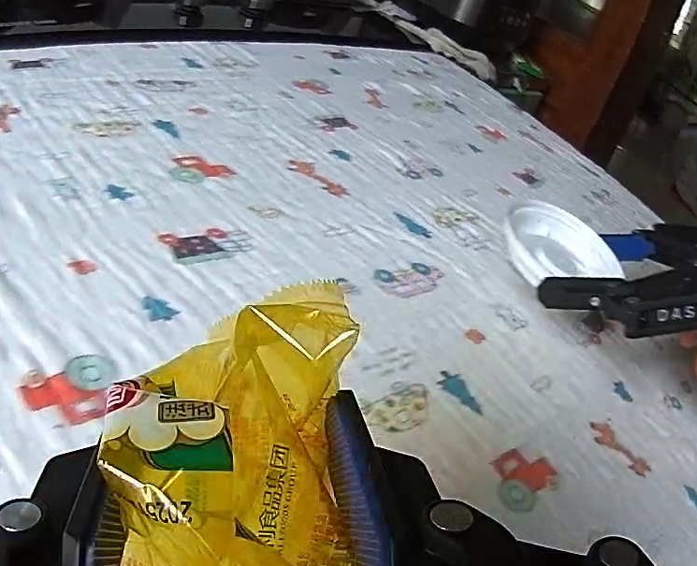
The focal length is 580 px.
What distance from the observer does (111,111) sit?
0.41 meters

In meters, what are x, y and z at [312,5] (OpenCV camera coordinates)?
(-0.046, -0.471, 0.903)

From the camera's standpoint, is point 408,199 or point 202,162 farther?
point 408,199

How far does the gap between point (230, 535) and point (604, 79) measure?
1.26 meters

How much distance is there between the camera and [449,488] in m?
0.26

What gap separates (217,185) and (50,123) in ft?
0.45

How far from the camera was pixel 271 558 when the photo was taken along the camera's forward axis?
88 millimetres

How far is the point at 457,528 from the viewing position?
0.249 ft

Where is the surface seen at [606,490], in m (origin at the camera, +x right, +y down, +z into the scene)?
(0.153, 0.117, 0.294)

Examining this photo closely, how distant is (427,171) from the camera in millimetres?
501

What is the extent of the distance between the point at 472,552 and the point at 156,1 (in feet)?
2.70

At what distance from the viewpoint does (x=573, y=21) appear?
3.838 ft

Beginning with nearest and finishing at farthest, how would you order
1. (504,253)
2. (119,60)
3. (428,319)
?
(428,319), (504,253), (119,60)

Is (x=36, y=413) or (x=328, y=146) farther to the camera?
(x=328, y=146)

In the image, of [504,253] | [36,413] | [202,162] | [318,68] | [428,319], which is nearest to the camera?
[36,413]

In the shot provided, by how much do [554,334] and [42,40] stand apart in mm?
548

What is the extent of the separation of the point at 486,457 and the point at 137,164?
287mm

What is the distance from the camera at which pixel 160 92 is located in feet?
1.51

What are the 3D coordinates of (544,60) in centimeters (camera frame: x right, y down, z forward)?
(45.7, -48.2, 117.4)

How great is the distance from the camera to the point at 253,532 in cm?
8.9

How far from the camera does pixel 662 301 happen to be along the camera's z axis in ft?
0.88

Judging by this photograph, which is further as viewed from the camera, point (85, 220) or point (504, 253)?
point (504, 253)

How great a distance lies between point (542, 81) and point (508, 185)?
71.7 cm
